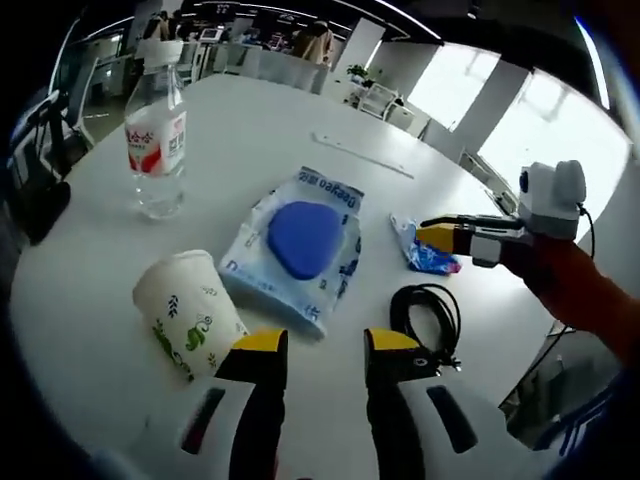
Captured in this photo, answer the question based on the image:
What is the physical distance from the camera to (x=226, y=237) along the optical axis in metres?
0.20

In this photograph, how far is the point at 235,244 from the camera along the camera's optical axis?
0.18 m

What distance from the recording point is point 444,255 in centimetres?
31.5

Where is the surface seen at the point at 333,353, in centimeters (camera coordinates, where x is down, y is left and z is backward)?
(9.9, -0.6, -16.3)

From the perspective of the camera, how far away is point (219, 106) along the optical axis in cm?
39.3

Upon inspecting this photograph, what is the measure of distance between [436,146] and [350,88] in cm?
235.4

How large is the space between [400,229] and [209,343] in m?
0.29

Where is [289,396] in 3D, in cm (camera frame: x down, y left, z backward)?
(12.0, 2.8, -12.6)

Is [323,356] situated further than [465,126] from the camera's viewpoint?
No

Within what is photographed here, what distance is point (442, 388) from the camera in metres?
0.04

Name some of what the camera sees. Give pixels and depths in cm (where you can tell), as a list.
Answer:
- water bottle (157, 130)
- white round table (290, 115): 48.7 cm
- dark chair (40, 170)
- coiled black cable (429, 315)
- paper cup (188, 315): 8.7 cm
- thin white strip (360, 155): 46.2 cm

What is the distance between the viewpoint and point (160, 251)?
0.502 feet

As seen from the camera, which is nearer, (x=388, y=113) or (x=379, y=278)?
(x=379, y=278)

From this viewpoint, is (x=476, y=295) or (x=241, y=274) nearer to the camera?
(x=241, y=274)

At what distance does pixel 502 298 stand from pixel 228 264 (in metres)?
0.53

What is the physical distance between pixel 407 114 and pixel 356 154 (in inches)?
122.66

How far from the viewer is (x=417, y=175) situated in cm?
54.7

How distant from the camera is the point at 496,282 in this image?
0.37 metres
